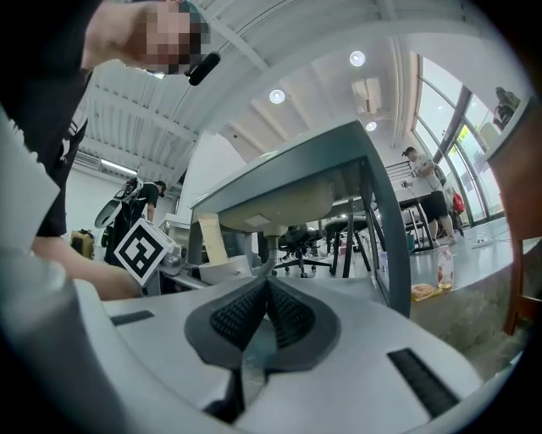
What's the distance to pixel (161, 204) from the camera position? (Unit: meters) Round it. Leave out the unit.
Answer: 3.8
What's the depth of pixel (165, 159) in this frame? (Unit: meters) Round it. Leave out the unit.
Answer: 2.8
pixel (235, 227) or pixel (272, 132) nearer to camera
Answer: pixel (235, 227)
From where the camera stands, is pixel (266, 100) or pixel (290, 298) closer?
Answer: pixel (290, 298)
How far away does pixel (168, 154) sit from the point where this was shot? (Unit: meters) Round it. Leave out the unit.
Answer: 2.6
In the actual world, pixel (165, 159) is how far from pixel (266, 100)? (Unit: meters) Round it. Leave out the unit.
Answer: 4.2
